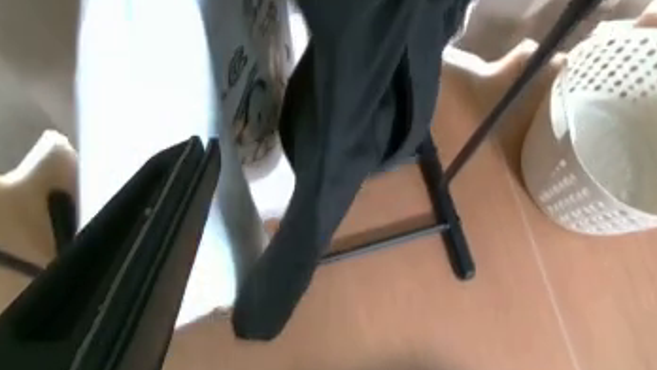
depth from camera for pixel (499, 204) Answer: 1.37 m.
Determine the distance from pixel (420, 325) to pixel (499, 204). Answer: 0.33 m.
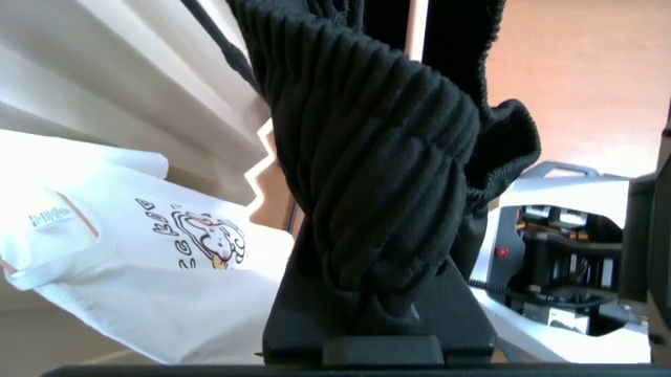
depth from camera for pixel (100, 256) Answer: 0.39 m.
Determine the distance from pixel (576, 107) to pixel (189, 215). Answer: 1.37 m.
